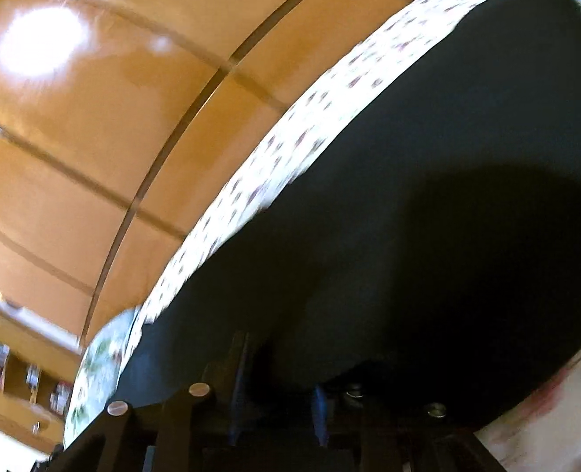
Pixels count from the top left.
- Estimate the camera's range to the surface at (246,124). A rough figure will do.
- 51 cm
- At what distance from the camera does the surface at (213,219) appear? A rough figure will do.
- 47 cm
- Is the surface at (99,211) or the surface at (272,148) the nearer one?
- The surface at (272,148)
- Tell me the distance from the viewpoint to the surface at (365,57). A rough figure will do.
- 32 cm
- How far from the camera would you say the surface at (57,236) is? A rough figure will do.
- 56 cm
